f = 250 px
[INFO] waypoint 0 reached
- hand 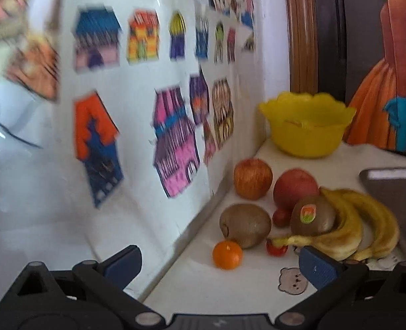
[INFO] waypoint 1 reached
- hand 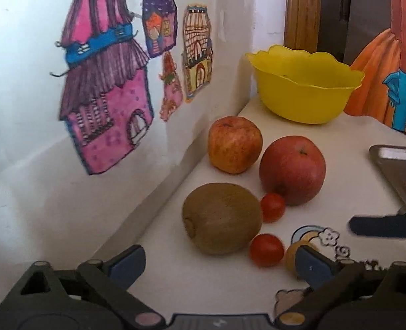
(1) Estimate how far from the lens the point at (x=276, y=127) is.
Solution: The depth is 39.1cm.
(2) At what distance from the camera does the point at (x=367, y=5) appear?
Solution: Roughly 50.6cm.
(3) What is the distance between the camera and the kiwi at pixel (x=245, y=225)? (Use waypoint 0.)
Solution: I'd estimate 27.0cm.
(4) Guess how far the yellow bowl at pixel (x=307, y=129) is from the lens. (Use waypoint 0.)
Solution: Roughly 44.4cm.
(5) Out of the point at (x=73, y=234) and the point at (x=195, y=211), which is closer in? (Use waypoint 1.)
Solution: The point at (x=73, y=234), by the look of it.
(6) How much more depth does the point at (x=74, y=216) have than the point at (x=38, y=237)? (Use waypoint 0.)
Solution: Around 2.7cm, I think.
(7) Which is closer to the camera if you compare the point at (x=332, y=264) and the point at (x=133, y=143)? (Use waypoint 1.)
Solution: The point at (x=332, y=264) is closest.
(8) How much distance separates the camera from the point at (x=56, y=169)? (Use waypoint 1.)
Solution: Roughly 11.1cm.
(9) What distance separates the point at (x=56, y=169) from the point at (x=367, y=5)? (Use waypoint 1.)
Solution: Looks like 85.3cm.
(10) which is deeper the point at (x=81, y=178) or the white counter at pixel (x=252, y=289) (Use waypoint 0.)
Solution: The white counter at pixel (x=252, y=289), I'd say.
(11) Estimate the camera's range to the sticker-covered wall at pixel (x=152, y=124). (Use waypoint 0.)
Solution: It's roughly 22.3cm from the lens.
